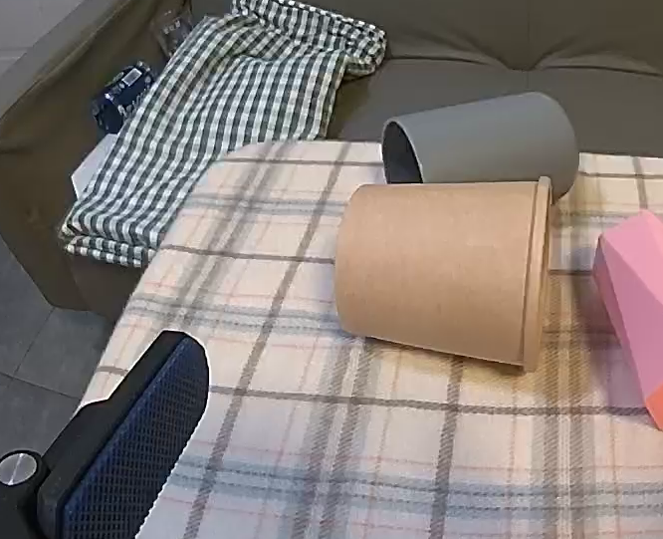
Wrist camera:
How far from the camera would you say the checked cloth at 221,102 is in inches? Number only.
30.8
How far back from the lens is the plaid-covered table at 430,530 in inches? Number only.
9.2
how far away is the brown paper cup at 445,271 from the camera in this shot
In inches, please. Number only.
9.7
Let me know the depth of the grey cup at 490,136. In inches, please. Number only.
12.4
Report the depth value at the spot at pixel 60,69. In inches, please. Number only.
30.1
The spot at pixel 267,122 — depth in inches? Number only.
29.8
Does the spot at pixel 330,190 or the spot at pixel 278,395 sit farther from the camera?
spot at pixel 330,190
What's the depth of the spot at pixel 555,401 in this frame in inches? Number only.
10.6
